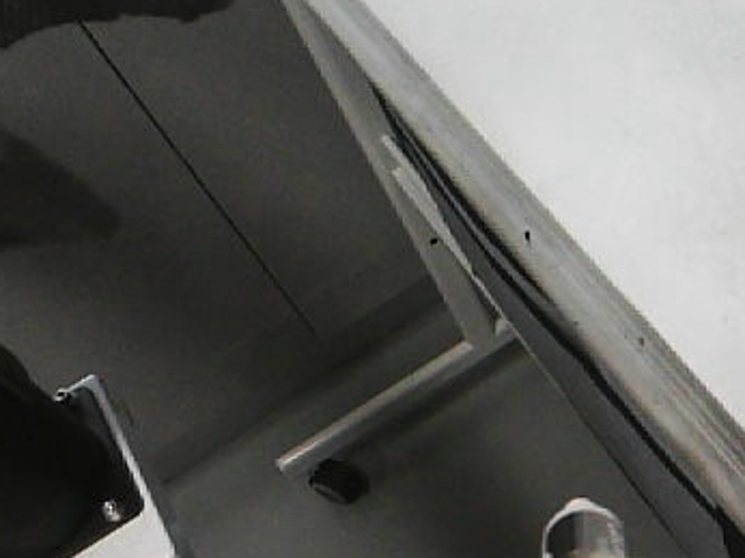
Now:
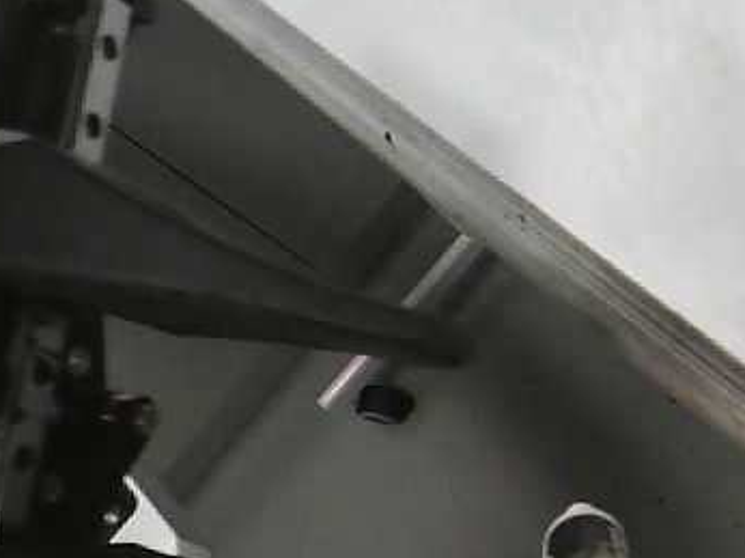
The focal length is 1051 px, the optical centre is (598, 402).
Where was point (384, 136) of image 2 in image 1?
[523, 234]
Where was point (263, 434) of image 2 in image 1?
[206, 479]
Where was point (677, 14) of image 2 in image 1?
out of view
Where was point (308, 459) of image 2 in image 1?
[244, 517]
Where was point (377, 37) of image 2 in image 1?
[544, 148]
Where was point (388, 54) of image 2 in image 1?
[551, 166]
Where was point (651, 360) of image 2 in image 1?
[736, 502]
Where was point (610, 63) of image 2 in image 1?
out of view
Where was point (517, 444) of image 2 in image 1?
out of view
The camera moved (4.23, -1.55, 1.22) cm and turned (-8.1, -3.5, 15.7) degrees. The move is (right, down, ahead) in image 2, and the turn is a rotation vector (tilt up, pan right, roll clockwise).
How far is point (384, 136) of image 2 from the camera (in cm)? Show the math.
Match in image 1: (523, 234)
Lens distortion: small
Corrected for the turn = (523, 234) rotated by (8.1, 3.5, -15.7) degrees = (521, 99)
Disparity in x = 521 - 384 = 137 px
Pixels from centre = 521 - 598 = -77 px
Depth = (focal length × move right - pixels from centre × move ahead) / disparity = (1051 × 4.23 - (-77) × 1.22) / 137 = (4445.73 - (-93.94)) / 137 = 4539.67 / 137 = 33.1 cm
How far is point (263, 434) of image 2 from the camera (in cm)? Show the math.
Match in image 1: (206, 479)
Lens distortion: small
Corrected for the turn = (206, 479) rotated by (8.1, 3.5, -15.7) degrees = (294, 424)
Disparity in x = 294 - 263 = 31 px
Pixels from centre = 294 - 598 = -304 px
Depth = (focal length × move right - pixels from centre × move ahead) / disparity = (1051 × 4.23 - (-304) × 1.22) / 31 = (4445.73 - (-370.88)) / 31 = 4816.61 / 31 = 155.4 cm
